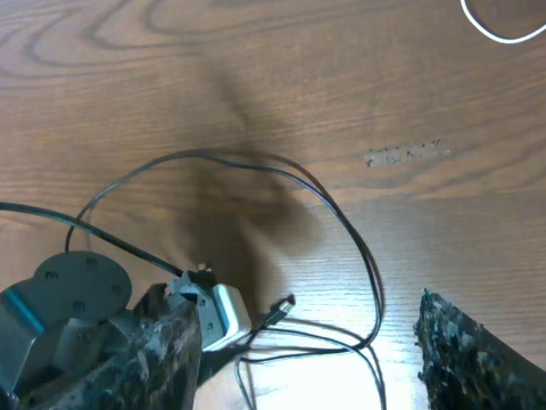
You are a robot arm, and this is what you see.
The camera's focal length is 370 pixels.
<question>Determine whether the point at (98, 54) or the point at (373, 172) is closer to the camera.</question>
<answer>The point at (373, 172).</answer>
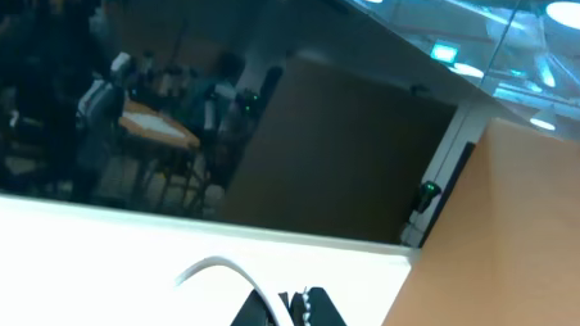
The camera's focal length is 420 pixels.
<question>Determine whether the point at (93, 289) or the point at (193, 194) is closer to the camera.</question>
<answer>The point at (93, 289).</answer>
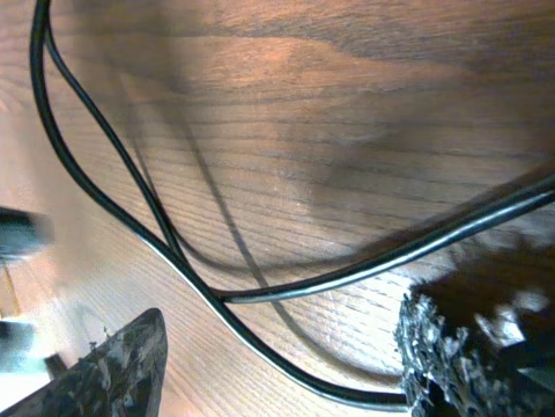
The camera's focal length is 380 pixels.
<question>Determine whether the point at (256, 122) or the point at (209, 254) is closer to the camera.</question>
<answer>The point at (256, 122).</answer>
